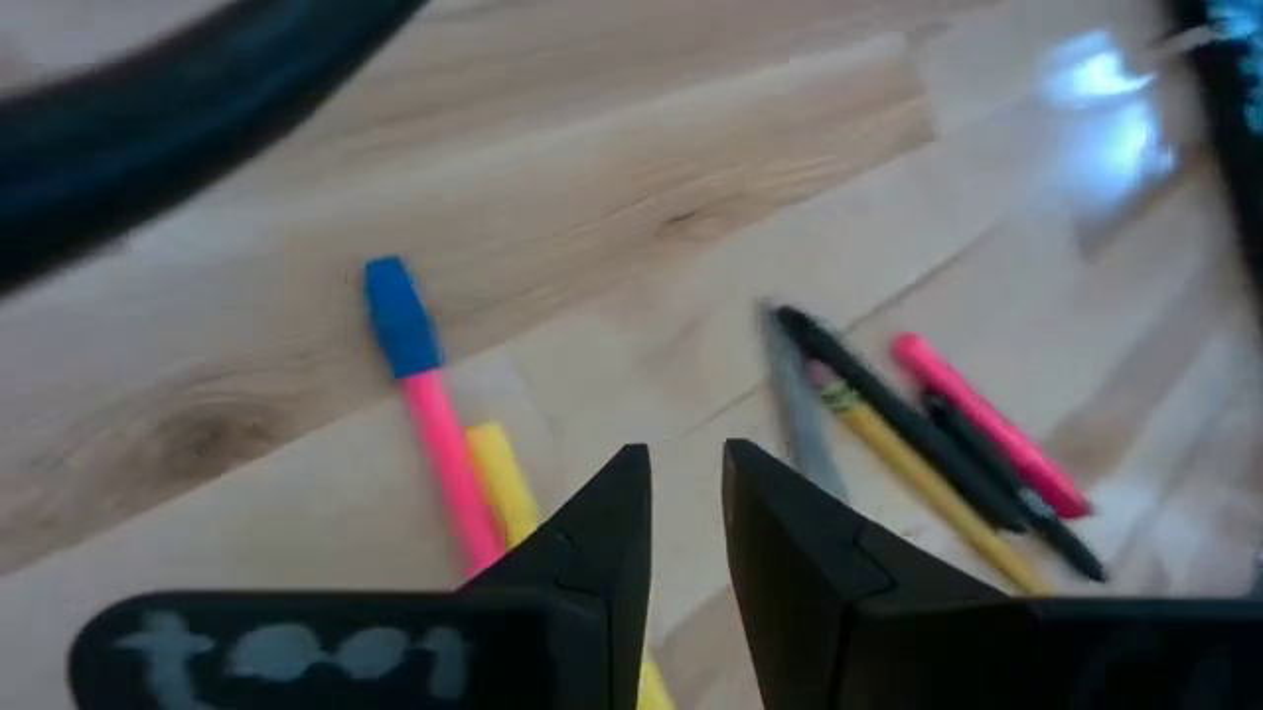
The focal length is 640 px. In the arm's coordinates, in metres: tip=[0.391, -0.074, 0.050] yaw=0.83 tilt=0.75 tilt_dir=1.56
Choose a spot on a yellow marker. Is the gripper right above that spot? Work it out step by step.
Yellow marker: at (504, 480)
Where the gripper would land: (548, 462)
Offset right in the image ≈ -0.014 m
Offset up in the image ≈ -0.004 m
Image right, in the arm's axes = (cos(yaw), sin(yaw)) = (cos(0.83), sin(0.83)) = (0.675, 0.738)
Image up, in the arm's axes = (-sin(yaw), cos(yaw)) = (-0.738, 0.675)
Move = offset right × image right + offset up × image up = -0.014 × (0.675, 0.738) + (-0.004) × (-0.738, 0.675) = (-0.006, -0.013) m
New position = tip + move = (0.391, -0.074) + (-0.006, -0.013) = (0.385, -0.087) m
Distance to move = √((-0.006)² + (-0.013)²) = 0.014 m
Lined up (within 0.02 m)? 0.014 < 0.02, so yes
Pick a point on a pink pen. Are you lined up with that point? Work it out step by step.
Pink pen: at (425, 423)
Where the gripper would land: (548, 462)
Offset right in the image ≈ -0.031 m
Offset up in the image ≈ 0.009 m
Image right, in the arm's axes = (cos(yaw), sin(yaw)) = (cos(0.83), sin(0.83)) = (0.675, 0.738)
Image up, in the arm's axes = (-sin(yaw), cos(yaw)) = (-0.738, 0.675)
Move = offset right × image right + offset up × image up = -0.031 × (0.675, 0.738) + 0.009 × (-0.738, 0.675) = (-0.028, -0.017) m
New position = tip + move = (0.391, -0.074) + (-0.028, -0.017) = (0.363, -0.091) m
Distance to move = √((-0.028)² + (-0.017)²) = 0.033 m
Lined up (within 0.02 m)? 0.033 ≥ 0.02, so no
